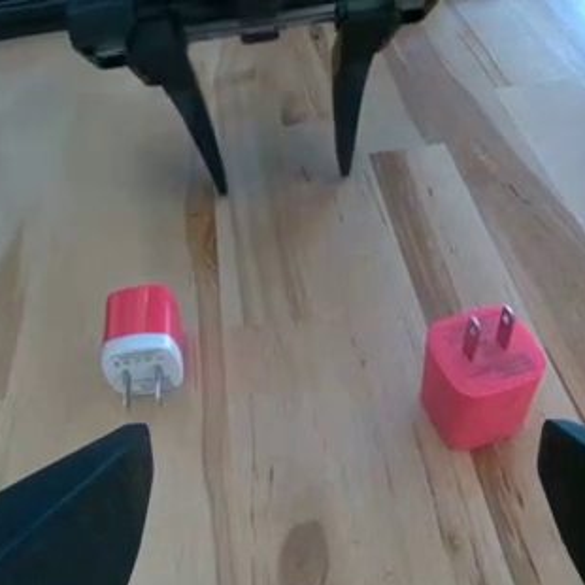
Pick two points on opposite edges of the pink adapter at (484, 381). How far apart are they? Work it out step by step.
Physical size ~ 5.0 cm
Opposite edges: (484, 308), (484, 446)
Size in pixels = 446 - 308 = 138 px
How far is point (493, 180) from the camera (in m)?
0.322
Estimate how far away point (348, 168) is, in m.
0.333
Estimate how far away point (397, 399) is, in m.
0.242
